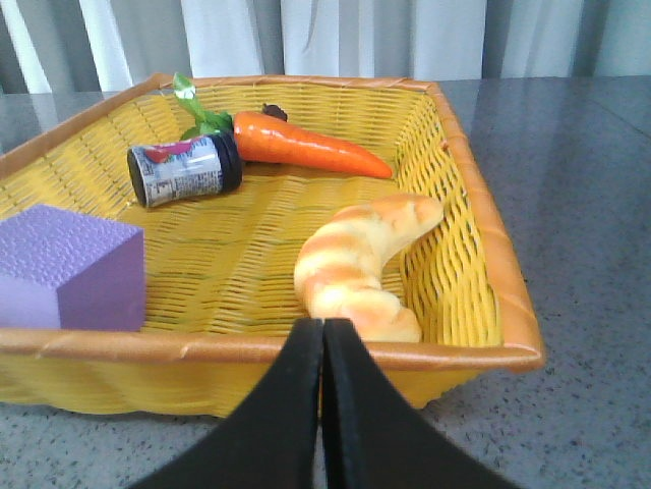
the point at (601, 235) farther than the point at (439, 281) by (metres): 0.10
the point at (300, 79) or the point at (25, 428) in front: point at (25, 428)
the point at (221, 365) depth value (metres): 0.18
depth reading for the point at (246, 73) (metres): 0.71
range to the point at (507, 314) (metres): 0.18
